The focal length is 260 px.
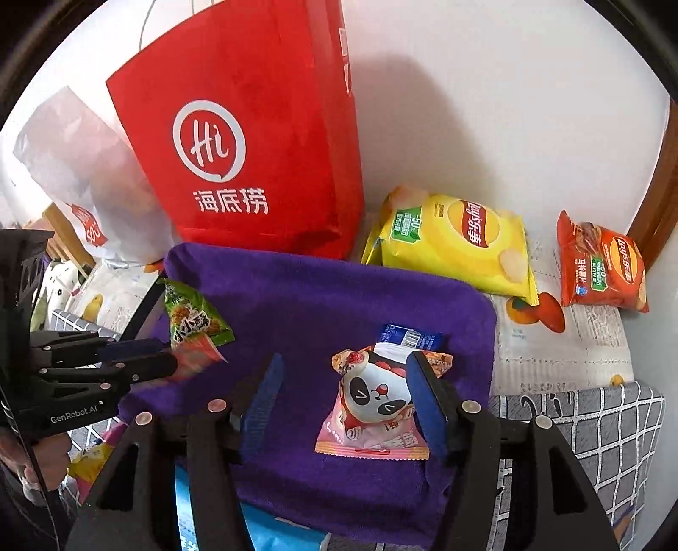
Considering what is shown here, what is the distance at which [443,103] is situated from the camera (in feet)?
0.72

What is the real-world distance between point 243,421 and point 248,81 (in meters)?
0.19

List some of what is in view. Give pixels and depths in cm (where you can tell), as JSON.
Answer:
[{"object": "red paper bag", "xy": [254, 148], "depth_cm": 17.5}, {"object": "yellow chip bag", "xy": [458, 242], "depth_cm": 23.3}, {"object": "white bag", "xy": [85, 182]}, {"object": "pink panda snack pack", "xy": [373, 407], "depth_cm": 13.6}, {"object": "blue packet", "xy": [409, 337], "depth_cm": 20.5}, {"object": "small mixed-colour packet", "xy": [439, 360], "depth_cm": 15.9}]

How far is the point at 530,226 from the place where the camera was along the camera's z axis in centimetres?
29.6

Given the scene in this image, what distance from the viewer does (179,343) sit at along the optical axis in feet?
0.63

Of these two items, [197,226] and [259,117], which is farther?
[197,226]

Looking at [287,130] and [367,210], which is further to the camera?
[367,210]

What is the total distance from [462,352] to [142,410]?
11.73 inches

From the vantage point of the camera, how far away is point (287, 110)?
0.14 metres

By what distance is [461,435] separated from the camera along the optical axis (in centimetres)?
6.5

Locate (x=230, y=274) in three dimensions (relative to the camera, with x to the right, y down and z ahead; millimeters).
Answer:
(-126, -16, 270)

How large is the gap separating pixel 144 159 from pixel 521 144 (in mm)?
427

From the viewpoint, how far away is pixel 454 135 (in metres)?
0.24

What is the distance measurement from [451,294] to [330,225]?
4.74 inches

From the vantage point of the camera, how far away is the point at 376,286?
0.23 meters

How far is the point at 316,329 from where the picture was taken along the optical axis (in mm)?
229

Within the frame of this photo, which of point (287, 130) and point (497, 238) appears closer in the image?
point (287, 130)

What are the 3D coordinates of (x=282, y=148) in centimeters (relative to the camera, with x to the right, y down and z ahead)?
(-4.6, -10.4, 17.0)
